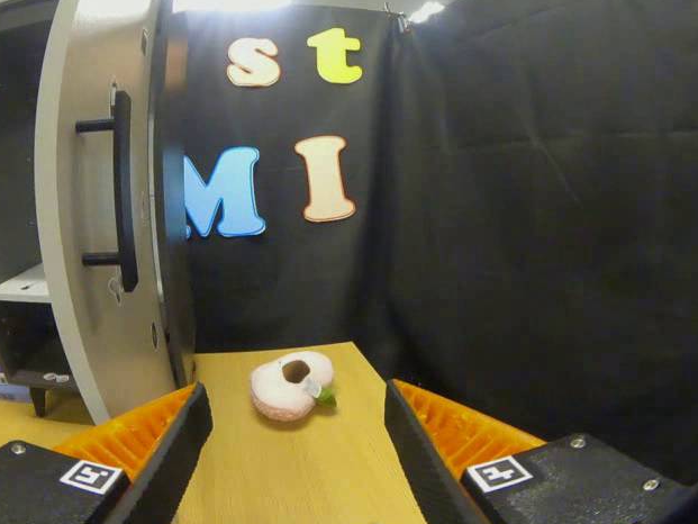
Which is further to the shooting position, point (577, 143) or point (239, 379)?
point (239, 379)

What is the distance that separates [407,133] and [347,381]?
0.81m

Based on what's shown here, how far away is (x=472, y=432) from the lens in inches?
4.12

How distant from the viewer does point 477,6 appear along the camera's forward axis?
682 mm

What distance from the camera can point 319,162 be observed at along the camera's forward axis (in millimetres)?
1027

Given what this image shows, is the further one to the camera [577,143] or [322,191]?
[322,191]

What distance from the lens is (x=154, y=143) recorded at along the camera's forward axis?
0.41 m

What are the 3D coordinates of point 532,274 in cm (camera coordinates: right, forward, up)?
(40.0, 71.4, -4.1)

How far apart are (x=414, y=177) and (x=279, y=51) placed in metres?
0.63

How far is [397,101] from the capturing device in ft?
3.40

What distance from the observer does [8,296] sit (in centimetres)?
39.4

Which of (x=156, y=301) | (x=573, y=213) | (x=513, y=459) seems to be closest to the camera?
(x=513, y=459)

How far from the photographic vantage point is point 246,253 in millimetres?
1006

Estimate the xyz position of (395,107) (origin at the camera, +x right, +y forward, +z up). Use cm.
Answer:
(16.1, 104.7, 55.0)

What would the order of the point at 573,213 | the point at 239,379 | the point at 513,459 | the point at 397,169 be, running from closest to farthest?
the point at 513,459
the point at 573,213
the point at 239,379
the point at 397,169

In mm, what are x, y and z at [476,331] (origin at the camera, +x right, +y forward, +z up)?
(321, 853, -200)

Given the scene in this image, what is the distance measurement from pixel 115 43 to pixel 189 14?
1003mm

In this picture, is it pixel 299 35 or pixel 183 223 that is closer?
pixel 183 223

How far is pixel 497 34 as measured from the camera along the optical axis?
66.3 cm

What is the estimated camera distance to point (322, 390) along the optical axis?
2.393 feet

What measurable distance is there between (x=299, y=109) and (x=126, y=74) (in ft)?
2.64

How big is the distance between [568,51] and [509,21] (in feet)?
0.65

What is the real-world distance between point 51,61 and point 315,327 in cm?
105.3
